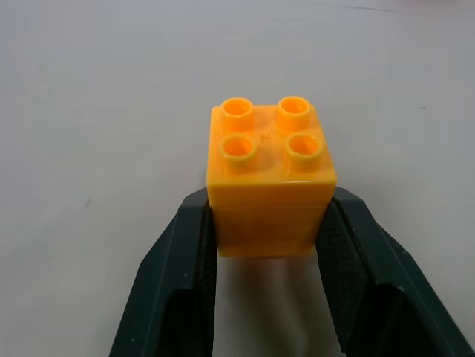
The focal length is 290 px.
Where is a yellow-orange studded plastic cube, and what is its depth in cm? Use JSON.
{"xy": [271, 180], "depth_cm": 7.2}
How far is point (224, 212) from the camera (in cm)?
7.8
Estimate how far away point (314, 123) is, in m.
0.083
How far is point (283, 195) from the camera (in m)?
0.074
